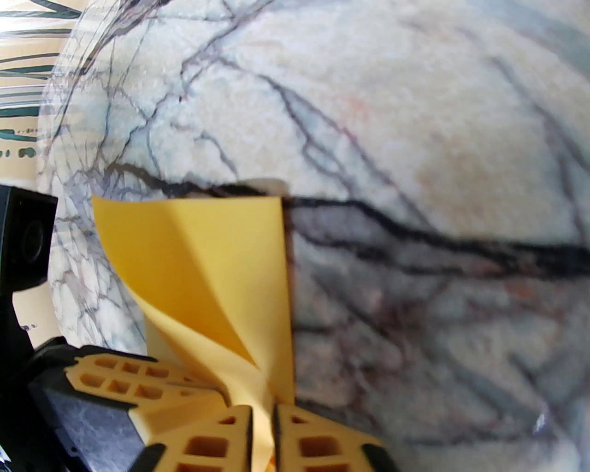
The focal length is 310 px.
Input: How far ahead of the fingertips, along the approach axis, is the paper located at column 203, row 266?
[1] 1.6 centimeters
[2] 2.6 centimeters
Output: 2
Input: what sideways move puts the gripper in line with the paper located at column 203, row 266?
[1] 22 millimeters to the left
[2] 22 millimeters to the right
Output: 1
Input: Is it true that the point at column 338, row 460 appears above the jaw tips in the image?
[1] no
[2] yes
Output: 1
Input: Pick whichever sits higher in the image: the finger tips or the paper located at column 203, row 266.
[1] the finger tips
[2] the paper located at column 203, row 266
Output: 2
